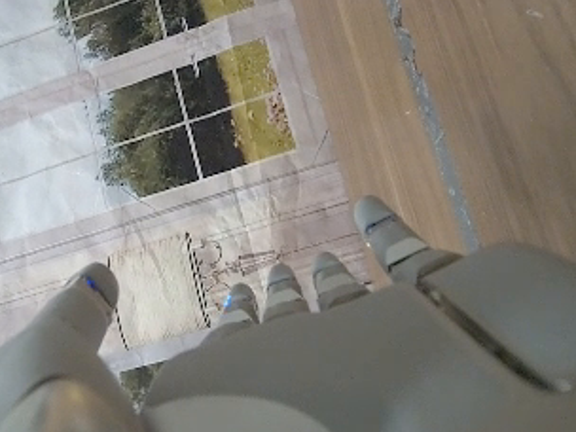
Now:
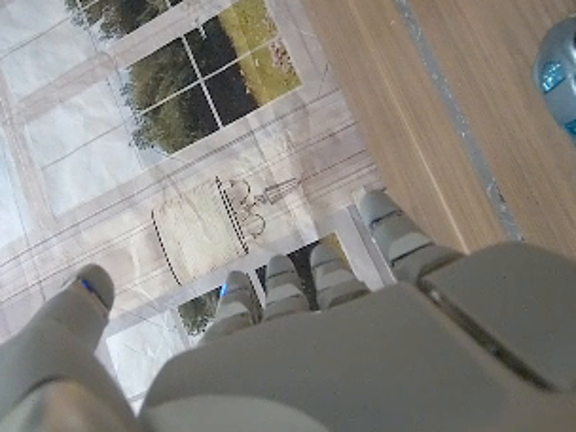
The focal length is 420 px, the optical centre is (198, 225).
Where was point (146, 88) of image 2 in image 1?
[126, 119]
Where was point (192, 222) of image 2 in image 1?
[152, 279]
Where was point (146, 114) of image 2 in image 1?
[121, 148]
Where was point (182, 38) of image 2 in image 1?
[174, 73]
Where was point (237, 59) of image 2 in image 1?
[230, 107]
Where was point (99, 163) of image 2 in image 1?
[59, 192]
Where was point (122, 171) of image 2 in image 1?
[83, 205]
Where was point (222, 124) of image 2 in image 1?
[203, 174]
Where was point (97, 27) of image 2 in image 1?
[83, 43]
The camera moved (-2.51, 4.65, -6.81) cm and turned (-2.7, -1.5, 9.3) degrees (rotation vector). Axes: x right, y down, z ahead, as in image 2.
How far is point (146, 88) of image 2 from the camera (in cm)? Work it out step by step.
In image 1: (126, 119)
Lens distortion: small, but non-square pixels can throw off triangulation
Depth ≈ 60.3 cm
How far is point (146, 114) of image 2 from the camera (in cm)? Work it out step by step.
In image 1: (121, 148)
Lens distortion: small, but non-square pixels can throw off triangulation
Depth ≈ 60.0 cm
